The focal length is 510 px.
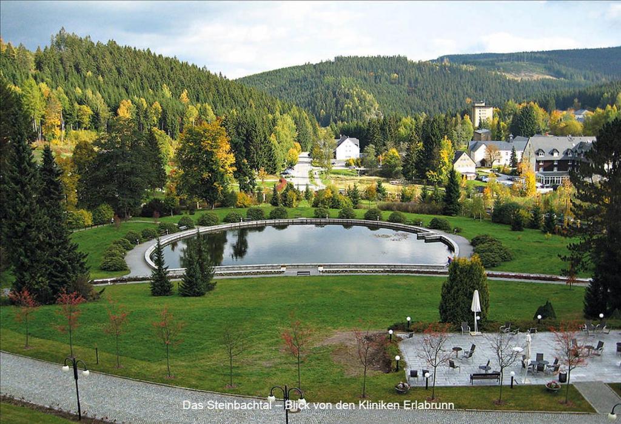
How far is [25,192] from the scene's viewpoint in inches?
1179

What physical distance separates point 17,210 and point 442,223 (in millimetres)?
37756

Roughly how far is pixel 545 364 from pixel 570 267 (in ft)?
48.4

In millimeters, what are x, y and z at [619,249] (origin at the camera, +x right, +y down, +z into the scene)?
(15686, 1893, 25906)

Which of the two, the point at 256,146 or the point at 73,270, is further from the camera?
the point at 256,146

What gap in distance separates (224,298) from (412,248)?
22.3m

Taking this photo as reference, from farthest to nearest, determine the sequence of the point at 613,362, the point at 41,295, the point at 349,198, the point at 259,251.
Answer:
the point at 349,198 > the point at 259,251 > the point at 41,295 > the point at 613,362

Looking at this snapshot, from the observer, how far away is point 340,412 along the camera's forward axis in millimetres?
16469

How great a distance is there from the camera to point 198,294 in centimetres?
3134

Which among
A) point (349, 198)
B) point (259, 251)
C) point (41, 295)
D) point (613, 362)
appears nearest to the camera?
point (613, 362)

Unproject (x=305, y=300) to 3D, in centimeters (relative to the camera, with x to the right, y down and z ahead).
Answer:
(-26, 509, 2944)

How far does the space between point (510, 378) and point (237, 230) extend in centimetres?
4064

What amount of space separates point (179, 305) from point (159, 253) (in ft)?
15.4

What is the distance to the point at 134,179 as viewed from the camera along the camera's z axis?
52406 millimetres

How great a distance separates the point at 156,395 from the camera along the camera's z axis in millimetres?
17953

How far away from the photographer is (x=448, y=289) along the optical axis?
23.9 meters

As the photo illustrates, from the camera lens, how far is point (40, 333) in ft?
79.1

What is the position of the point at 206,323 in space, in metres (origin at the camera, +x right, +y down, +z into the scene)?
(-5.02, 5.37, 24.62)

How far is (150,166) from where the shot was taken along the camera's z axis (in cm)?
5628

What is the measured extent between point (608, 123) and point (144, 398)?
29002mm

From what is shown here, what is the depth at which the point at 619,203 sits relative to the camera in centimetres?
2694

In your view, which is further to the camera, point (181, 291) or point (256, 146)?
point (256, 146)

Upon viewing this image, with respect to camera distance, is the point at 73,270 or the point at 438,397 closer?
the point at 438,397
